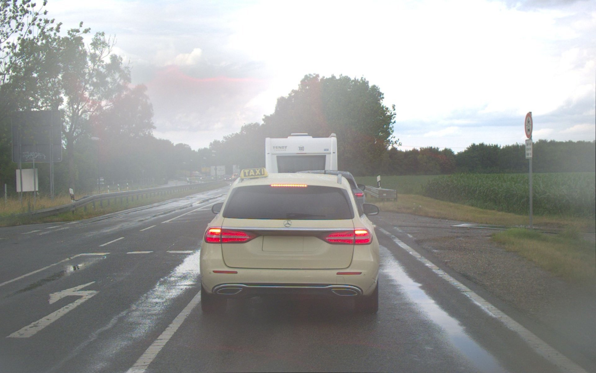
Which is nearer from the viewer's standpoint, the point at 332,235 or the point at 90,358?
the point at 90,358

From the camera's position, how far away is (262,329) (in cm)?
998

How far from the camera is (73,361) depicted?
8.41 m

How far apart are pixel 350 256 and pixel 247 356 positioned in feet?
6.04

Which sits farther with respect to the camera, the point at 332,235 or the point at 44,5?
the point at 44,5

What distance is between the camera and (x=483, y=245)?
73.0 feet

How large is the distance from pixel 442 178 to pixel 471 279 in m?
63.6

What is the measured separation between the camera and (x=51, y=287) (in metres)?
14.1

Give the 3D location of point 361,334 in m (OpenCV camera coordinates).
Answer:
(0.62, 1.41, 9.98)

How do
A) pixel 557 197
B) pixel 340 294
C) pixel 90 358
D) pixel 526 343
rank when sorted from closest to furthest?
pixel 90 358, pixel 526 343, pixel 340 294, pixel 557 197

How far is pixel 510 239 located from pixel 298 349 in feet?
50.0

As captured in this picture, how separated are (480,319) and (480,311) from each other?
51 centimetres

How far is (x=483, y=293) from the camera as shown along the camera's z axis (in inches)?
519

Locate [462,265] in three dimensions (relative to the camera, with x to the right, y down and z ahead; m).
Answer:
(2.76, 1.37, 17.67)

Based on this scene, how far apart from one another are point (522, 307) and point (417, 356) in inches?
156

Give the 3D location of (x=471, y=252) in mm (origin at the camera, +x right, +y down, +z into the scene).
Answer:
(3392, 1335, 20506)

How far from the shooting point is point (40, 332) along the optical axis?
32.9 ft

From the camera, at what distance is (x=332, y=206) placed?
1008 cm

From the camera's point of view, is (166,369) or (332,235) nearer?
(166,369)

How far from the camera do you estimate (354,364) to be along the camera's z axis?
834cm

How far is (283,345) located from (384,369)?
1.37 meters

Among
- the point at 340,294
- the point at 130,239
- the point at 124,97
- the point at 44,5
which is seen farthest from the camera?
the point at 124,97

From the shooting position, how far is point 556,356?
28.7 feet
